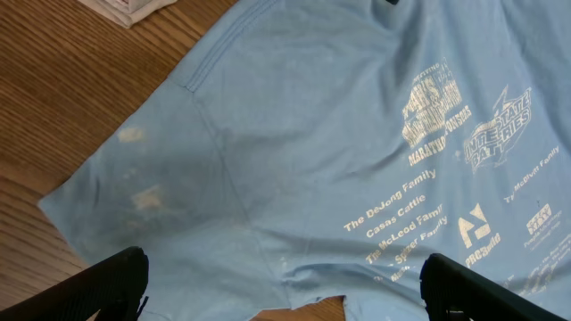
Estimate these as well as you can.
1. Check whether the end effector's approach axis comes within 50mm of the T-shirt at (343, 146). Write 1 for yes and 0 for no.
0
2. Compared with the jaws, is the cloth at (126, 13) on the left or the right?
left
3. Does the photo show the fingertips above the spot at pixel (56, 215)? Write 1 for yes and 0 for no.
0
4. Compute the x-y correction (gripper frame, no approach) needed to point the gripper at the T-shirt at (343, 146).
55mm right; 36mm down
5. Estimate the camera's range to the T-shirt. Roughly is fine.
275mm
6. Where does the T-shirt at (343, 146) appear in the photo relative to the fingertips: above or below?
above
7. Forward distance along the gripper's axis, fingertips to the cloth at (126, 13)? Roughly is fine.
161mm
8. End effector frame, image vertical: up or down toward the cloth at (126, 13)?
up
